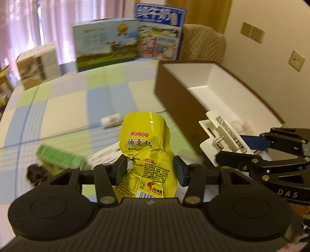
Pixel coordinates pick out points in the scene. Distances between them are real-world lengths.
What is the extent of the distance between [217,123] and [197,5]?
2.679 feet

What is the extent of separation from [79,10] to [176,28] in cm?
111.6

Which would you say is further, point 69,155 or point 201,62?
point 201,62

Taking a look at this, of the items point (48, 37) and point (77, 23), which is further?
point (48, 37)

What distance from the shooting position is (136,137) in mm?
142

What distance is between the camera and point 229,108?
1.580 feet

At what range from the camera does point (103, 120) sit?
1.127 ft

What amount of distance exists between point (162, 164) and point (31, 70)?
58.7 cm

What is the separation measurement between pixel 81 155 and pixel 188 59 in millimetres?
769

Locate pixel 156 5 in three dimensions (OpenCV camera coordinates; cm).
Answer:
(1.0, -51.7, 47.0)

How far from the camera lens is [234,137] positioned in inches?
6.79

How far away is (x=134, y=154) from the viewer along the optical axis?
0.140 meters

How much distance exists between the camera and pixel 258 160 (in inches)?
4.68

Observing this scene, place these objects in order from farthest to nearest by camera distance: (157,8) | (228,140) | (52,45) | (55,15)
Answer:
(55,15)
(157,8)
(52,45)
(228,140)

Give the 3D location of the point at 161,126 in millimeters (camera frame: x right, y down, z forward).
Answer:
(6, 0, 144)

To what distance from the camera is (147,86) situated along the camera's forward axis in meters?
0.499

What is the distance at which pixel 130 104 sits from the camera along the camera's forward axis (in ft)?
1.396
